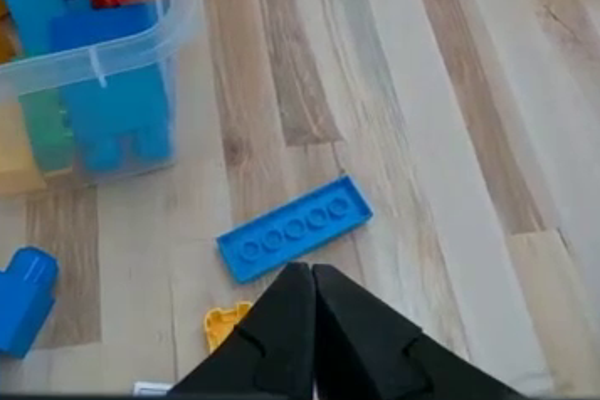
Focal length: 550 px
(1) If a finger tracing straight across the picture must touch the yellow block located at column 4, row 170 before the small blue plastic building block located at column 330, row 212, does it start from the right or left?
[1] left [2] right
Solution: [1]
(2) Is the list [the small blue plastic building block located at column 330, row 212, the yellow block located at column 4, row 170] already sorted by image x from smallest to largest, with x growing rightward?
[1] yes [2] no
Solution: [2]
